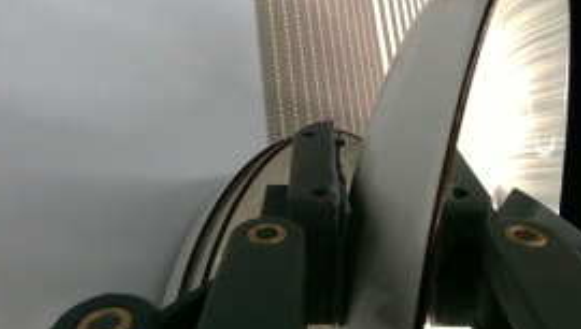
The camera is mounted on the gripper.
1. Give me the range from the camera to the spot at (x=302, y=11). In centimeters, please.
Its depth is about 27.6 centimeters.
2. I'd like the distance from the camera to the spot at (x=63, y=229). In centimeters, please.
The camera is 14.7 centimeters from the spot at (x=63, y=229).
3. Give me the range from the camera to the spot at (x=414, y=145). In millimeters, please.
The camera is 74 millimeters from the spot at (x=414, y=145).
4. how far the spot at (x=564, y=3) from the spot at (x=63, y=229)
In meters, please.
My estimate is 0.183 meters.
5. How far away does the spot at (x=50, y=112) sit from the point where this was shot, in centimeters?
14.9 centimeters or so.
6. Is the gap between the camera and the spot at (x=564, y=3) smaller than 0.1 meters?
nope
